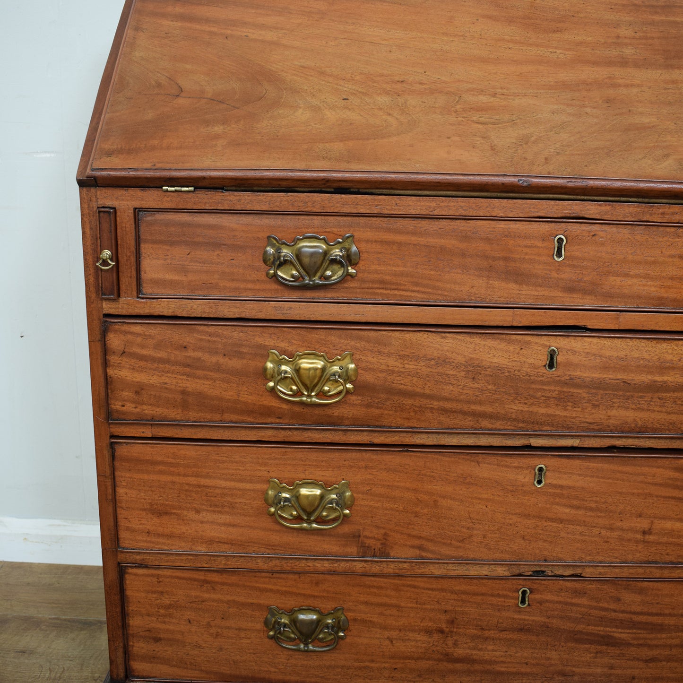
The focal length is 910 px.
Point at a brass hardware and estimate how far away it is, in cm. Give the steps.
Pixel: (311, 260)
Edge pixels: (263, 261), (359, 258)
Size in the image = √((359 − 263)² + (261 − 258)²) = 96 px
True size ≈ 10.4 cm
Distance = focal length × true size / size in the image = 910 × 10.4 / 96 = 98.6 cm
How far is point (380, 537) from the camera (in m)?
1.06
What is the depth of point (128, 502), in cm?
105.0
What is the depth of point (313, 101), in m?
1.03
